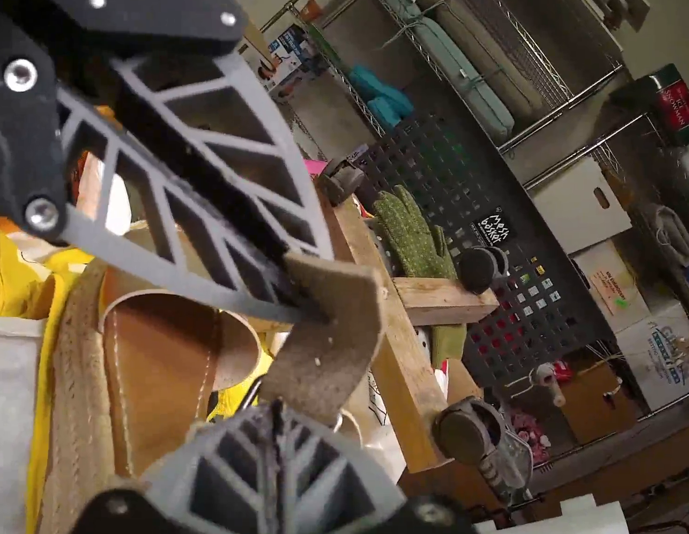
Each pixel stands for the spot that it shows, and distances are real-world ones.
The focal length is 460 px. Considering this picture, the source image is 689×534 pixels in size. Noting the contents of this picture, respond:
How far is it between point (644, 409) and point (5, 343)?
2519 mm

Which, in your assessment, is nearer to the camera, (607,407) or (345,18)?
(607,407)

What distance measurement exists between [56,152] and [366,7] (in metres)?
2.708

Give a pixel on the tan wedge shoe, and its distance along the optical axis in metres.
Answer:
(134,357), 0.204 metres

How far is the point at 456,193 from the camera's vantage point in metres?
0.769

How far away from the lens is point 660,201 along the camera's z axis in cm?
208.4

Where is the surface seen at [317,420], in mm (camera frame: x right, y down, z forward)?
(-6, 36, 105)

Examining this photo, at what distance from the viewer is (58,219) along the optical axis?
7.4 cm

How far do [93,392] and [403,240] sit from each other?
440mm

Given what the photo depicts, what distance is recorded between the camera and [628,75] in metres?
2.190

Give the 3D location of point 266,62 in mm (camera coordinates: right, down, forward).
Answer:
(-373, -1038, 2243)

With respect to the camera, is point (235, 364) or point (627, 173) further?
point (627, 173)

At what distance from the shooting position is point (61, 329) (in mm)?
201

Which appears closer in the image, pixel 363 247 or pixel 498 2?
pixel 363 247

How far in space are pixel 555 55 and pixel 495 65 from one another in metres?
0.311

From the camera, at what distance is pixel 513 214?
0.744 metres

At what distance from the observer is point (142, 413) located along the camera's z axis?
0.191 m

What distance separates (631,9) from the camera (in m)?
1.837
